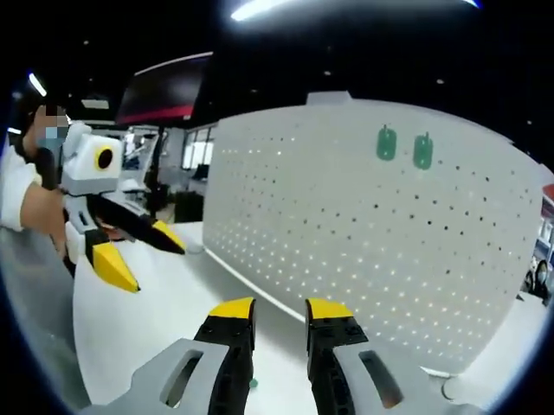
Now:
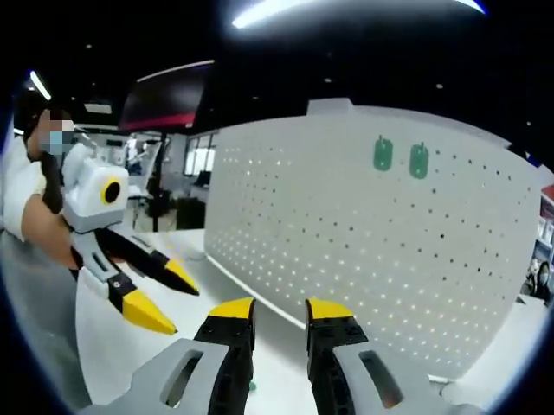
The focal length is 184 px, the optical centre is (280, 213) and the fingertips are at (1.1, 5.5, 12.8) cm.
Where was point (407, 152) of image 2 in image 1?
[411, 143]
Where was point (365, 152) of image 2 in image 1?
[368, 142]
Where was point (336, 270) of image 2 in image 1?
[338, 262]
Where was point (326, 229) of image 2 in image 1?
[328, 220]
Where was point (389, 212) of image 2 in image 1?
[392, 203]
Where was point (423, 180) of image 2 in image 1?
[427, 171]
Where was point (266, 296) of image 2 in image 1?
[265, 289]
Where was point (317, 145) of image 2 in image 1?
[318, 134]
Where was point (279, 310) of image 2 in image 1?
[278, 303]
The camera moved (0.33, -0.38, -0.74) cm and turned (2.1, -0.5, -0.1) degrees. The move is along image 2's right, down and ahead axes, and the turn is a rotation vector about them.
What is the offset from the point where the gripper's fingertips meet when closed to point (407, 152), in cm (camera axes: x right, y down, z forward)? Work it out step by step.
Same point in image 1: (411, 143)
Lens distortion: too large to triangulate
Estimated depth ≈ 18.7 cm
Right of the camera ≈ 16.5 cm
Down from the camera ≈ -8.0 cm
From the fingertips = (right, down, depth) − fingertips = (16.5, -8.0, 18.7) − (1.1, 5.5, 12.8) = (15.4, -13.5, 5.9) cm
Would the fingertips close on that exact spot? no
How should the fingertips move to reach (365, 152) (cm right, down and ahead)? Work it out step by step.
Same point in image 1: (368, 142)
Lens distortion: too large to triangulate
Estimated depth ≈ 22.5 cm
Right of the camera ≈ 11.9 cm
Down from the camera ≈ -8.5 cm
From the fingertips = (right, down, depth) − fingertips = (11.9, -8.5, 22.5) − (1.1, 5.5, 12.8) = (10.8, -14.0, 9.7) cm
Would the fingertips close on that exact spot? no
